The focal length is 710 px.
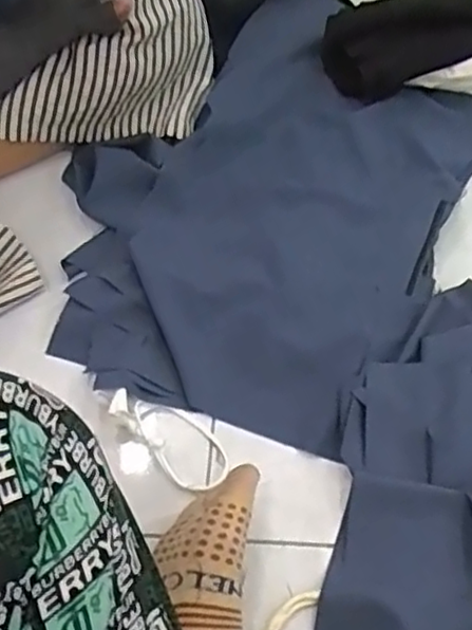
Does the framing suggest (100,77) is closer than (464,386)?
No

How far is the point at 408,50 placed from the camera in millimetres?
771

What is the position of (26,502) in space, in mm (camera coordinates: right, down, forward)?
(-105, 95, 364)

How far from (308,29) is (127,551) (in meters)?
0.650

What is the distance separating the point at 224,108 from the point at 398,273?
0.263 metres

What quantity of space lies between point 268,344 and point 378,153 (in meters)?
0.239

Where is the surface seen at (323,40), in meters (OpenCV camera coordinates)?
(0.099, -0.309, 0.785)

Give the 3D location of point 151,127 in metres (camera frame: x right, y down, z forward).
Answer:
(-0.091, -0.203, 0.764)

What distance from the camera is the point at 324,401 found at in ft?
1.914

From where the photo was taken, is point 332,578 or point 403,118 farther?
point 403,118

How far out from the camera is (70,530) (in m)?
0.373

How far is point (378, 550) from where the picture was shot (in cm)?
52.1

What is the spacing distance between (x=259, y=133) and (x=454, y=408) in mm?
340

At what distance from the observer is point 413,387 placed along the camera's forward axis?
1.906 ft

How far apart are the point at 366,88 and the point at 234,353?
0.355 meters

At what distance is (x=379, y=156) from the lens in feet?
2.297

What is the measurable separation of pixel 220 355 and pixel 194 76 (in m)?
0.330

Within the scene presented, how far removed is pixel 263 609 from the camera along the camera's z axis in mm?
503

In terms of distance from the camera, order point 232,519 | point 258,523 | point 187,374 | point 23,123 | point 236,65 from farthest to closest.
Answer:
point 236,65, point 23,123, point 187,374, point 258,523, point 232,519

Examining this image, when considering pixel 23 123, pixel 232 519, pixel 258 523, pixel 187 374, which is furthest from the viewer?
pixel 23 123

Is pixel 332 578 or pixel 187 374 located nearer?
pixel 332 578

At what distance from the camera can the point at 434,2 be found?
786 millimetres

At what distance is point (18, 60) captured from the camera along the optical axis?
2.167 ft
